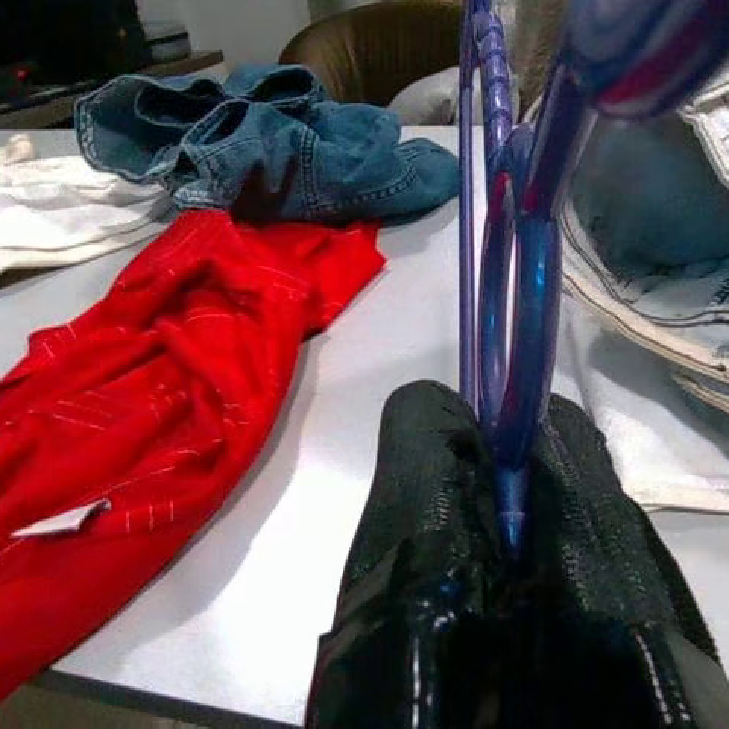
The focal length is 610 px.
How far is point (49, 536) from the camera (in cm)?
22.8
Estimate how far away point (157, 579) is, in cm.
23.8
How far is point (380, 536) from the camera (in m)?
0.063
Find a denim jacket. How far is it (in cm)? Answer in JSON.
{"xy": [255, 143], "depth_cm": 42.1}
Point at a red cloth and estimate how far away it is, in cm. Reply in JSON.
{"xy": [138, 406], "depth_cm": 28.3}
